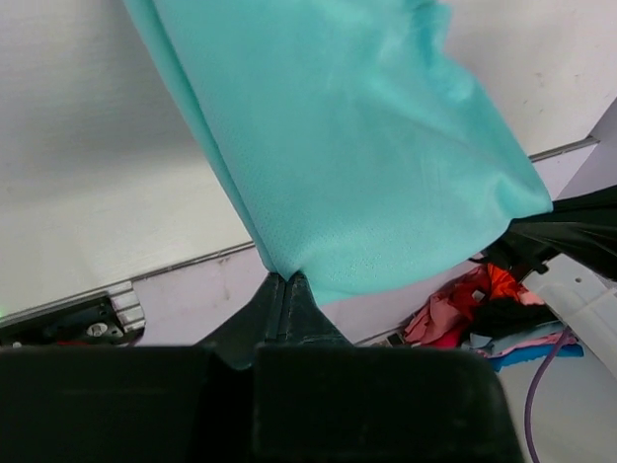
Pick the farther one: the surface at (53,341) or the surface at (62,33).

The surface at (53,341) is further.

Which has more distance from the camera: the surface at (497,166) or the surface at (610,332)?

The surface at (610,332) is more distant.

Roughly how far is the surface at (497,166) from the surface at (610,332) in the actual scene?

They're about 336 mm apart.

